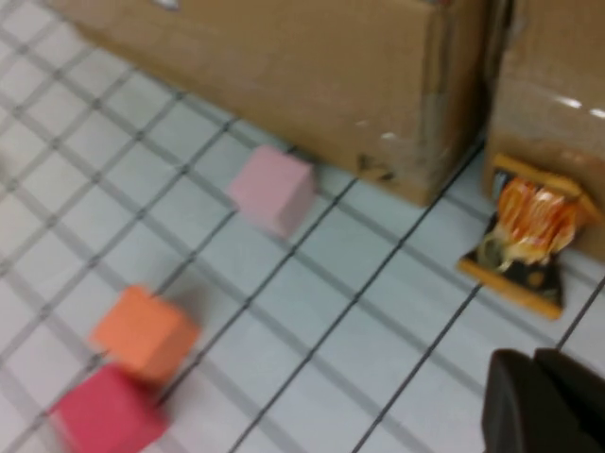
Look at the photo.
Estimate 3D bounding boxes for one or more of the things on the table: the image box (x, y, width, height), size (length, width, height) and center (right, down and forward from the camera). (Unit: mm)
orange cube: [90, 286, 109, 100]; [38, 37, 39]; [-80, 60, 305] mm
pink cube: [228, 145, 87, 93]; [42, 38, 33]; [-16, -16, 336] mm

